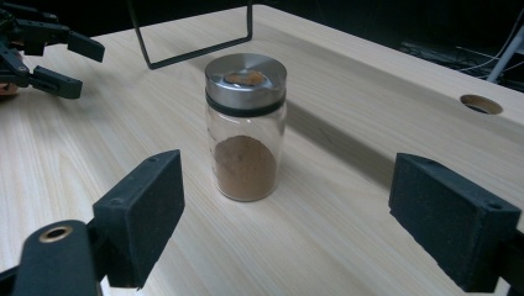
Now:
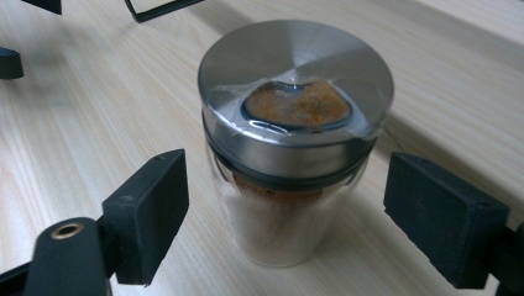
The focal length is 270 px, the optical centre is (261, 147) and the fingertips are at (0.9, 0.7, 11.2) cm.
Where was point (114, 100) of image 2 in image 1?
[136, 116]
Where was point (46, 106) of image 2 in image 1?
[87, 119]
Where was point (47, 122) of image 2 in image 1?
[89, 128]
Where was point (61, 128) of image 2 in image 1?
[99, 132]
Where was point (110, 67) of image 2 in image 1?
[132, 96]
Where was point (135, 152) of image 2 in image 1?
[152, 145]
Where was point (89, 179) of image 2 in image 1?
[122, 161]
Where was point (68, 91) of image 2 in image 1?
[103, 110]
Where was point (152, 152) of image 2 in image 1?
[165, 146]
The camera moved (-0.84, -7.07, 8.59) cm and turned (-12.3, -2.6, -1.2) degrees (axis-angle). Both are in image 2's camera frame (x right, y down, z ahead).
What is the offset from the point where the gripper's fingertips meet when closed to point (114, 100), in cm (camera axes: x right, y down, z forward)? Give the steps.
Same point in image 1: (136, 116)
Lens distortion: small
Corrected for the turn = (136, 116) rotated by (12.3, 2.6, 1.2) degrees = (146, 53)
Shift in y = 53 - 100 = -47 px
Pixels from centre = 53 - 147 = -94 px
Depth = (focal length × move down - pixels from centre × move ahead) / shift = (270 × (-7.07) - (-94) × 8.59) / (-47) = (-1908.9 - (-807.46)) / (-47) = -1101.44 / (-47) = 23.4 cm
Right of the camera ≈ -12.9 cm
Down from the camera ≈ -4.1 cm
Offset = (right, down, depth) - fingertips = (-12.9, -4.1, 23.4) - (0.9, 0.7, 11.2) = (-13.8, -4.8, 12.2) cm
Between the fingers? no
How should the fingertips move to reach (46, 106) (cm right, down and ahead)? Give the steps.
Same point in image 1: (87, 119)
Lens distortion: small
Corrected for the turn = (87, 119) rotated by (12.3, 2.6, 1.2) degrees = (97, 56)
Shift in x = 97 - 46 = 51 px
Pixels from centre = 97 - 261 = -164 px
Depth = (focal length × move right - pixels from centre × move ahead) / shift = (270 × (-0.84) - (-164) × 8.59) / 51 = (-226.8 - (-1408.76)) / 51 = 1181.96 / 51 = 23.2 cm
Right of the camera ≈ -18.7 cm
Down from the camera ≈ -3.6 cm
Offset = (right, down, depth) - fingertips = (-18.7, -3.6, 23.2) - (0.9, 0.7, 11.2) = (-19.6, -4.3, 12.0) cm
Between the fingers? no
